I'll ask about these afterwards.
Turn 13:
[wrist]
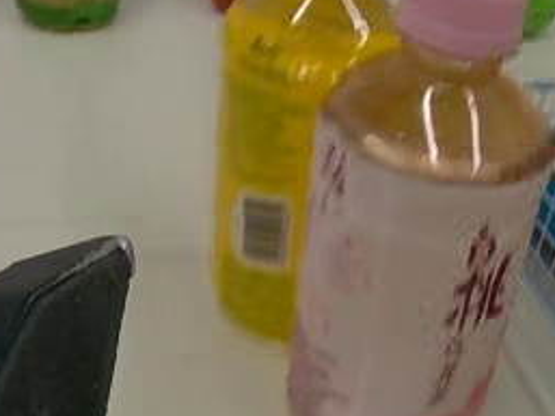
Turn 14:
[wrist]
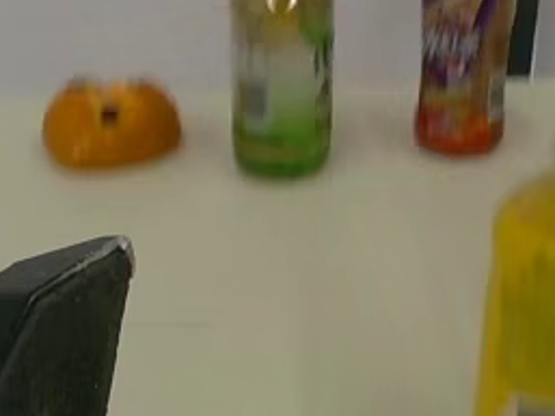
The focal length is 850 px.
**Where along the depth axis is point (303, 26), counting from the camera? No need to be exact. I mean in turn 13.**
25 centimetres or so.

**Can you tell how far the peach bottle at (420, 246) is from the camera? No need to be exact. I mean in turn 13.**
Depth: 21 centimetres.

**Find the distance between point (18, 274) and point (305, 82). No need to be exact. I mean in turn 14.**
Approximately 42 centimetres.

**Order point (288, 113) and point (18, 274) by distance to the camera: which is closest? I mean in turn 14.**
Point (18, 274) is closer to the camera.

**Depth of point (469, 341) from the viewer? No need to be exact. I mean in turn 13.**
I'd say 23 centimetres.

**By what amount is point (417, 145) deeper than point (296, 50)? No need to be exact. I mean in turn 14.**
Estimated 8 centimetres.

